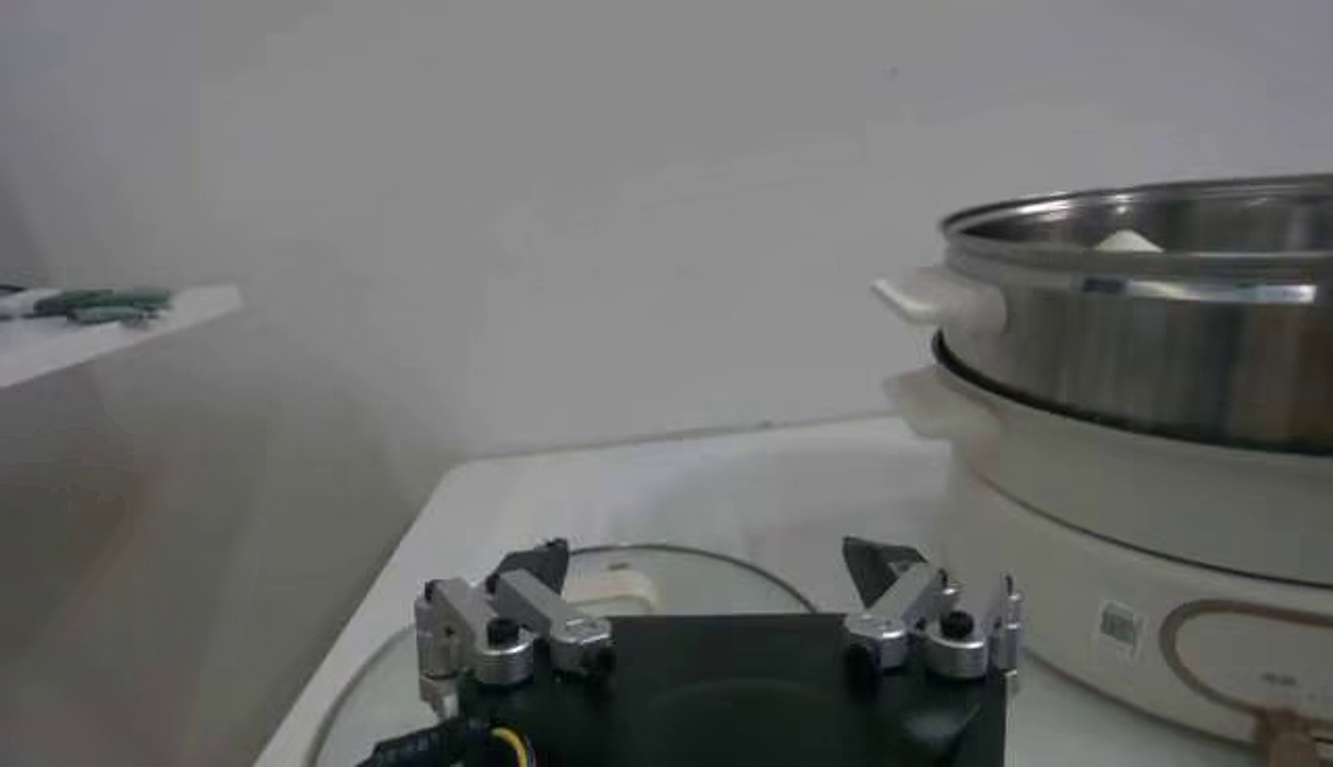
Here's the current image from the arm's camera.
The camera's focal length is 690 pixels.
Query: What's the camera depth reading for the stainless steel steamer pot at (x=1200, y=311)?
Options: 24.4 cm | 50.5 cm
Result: 24.4 cm
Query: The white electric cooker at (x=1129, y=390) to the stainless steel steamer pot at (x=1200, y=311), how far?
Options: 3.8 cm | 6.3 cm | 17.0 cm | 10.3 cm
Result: 3.8 cm
